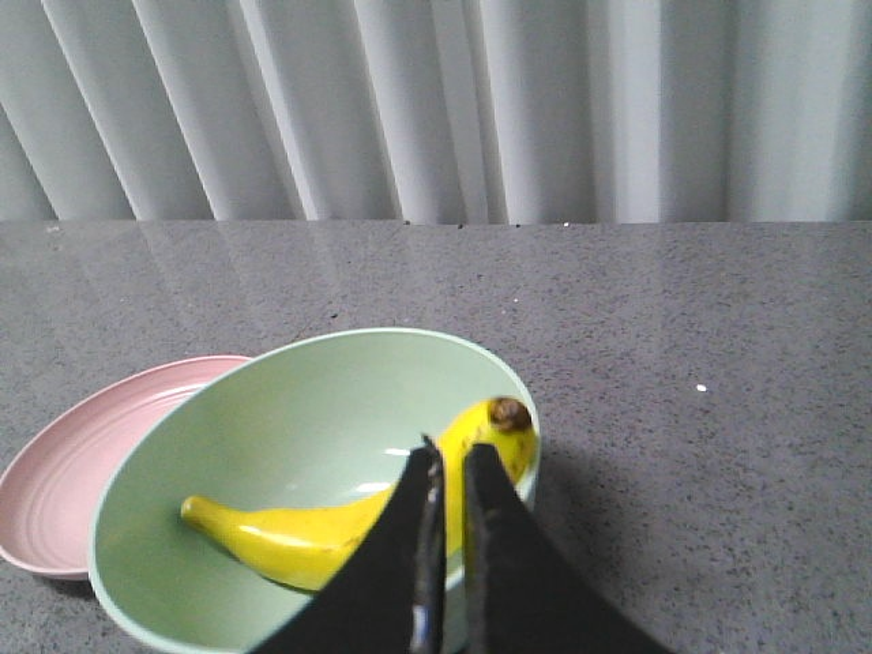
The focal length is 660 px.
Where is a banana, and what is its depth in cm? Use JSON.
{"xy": [294, 545], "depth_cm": 31.9}
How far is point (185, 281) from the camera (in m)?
0.743
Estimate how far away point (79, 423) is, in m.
0.497
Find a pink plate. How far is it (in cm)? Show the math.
Location: (52, 484)
Opposite edges: (16, 564), (163, 365)
Size in the image = √((163 − 16)² + (564 − 365)²) = 247 px
Physical size ≈ 17.8 cm
Distance = focal length × physical size / size in the image = 660 × 17.8 / 247 = 47.6 cm
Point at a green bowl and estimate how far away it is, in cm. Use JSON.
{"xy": [314, 423], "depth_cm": 38.8}
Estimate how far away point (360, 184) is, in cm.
79.5
